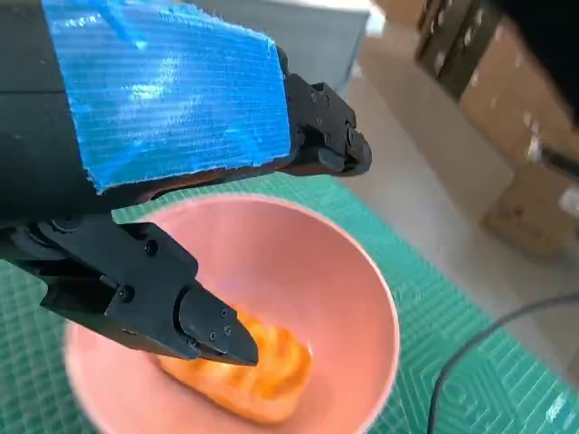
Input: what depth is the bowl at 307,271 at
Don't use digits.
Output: thirty centimetres
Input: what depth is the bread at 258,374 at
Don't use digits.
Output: twenty-three centimetres
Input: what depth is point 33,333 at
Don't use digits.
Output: twenty-seven centimetres
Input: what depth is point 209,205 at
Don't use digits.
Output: twenty-eight centimetres
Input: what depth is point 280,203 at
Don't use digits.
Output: thirty centimetres
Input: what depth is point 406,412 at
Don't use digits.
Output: twenty-eight centimetres
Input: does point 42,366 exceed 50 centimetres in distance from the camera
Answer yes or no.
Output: no
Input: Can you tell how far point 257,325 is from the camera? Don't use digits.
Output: twenty-five centimetres
